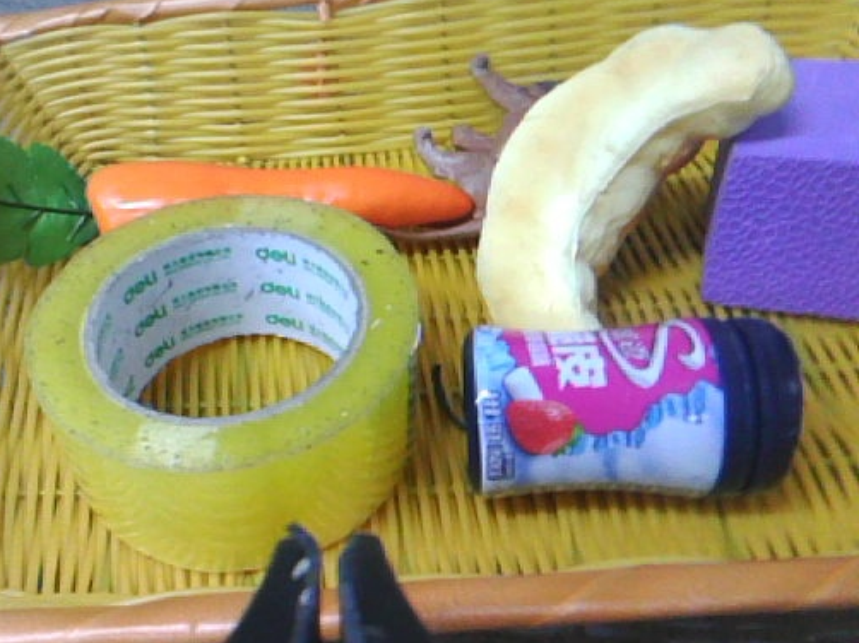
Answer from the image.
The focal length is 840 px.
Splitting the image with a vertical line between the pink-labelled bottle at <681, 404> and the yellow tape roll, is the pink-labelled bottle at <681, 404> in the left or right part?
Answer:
right
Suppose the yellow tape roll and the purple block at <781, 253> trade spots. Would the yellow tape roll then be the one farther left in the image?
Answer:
no
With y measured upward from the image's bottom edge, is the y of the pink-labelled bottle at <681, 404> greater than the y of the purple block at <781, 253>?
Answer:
no
